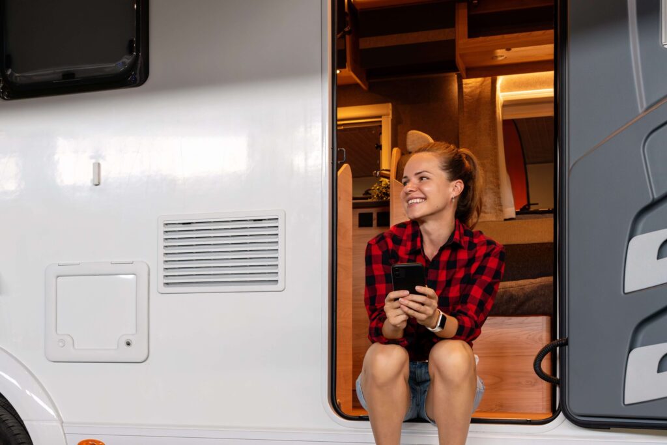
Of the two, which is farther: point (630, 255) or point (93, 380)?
point (93, 380)

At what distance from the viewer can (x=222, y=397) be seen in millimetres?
2277

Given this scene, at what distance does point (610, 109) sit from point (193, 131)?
1360mm

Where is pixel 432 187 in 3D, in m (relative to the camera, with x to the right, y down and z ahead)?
(0.33, -0.12, 2.27)

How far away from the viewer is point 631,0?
1958 millimetres

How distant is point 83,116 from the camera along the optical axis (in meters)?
2.48

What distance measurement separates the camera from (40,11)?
2.46 metres

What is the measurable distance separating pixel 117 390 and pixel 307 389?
2.26ft

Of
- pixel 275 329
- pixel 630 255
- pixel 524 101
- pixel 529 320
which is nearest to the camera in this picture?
pixel 630 255

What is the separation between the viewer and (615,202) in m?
1.93

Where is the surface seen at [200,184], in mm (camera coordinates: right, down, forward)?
(-460, -133, 2354)

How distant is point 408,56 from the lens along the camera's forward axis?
4.87 meters

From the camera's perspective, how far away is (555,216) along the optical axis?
2.10 metres

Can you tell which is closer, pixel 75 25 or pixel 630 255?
pixel 630 255

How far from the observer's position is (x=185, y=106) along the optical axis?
7.82ft

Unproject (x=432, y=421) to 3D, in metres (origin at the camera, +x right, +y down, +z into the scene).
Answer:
(0.31, 0.62, 2.12)

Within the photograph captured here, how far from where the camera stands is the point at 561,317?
204 centimetres

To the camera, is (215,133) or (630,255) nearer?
(630,255)

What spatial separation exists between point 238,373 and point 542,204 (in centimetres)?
400

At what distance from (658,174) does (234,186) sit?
51.6 inches

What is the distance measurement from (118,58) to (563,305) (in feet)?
5.64

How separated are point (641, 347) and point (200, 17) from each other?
1.77 metres

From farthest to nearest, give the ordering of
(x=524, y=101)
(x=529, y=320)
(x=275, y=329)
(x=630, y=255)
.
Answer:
1. (x=524, y=101)
2. (x=529, y=320)
3. (x=275, y=329)
4. (x=630, y=255)
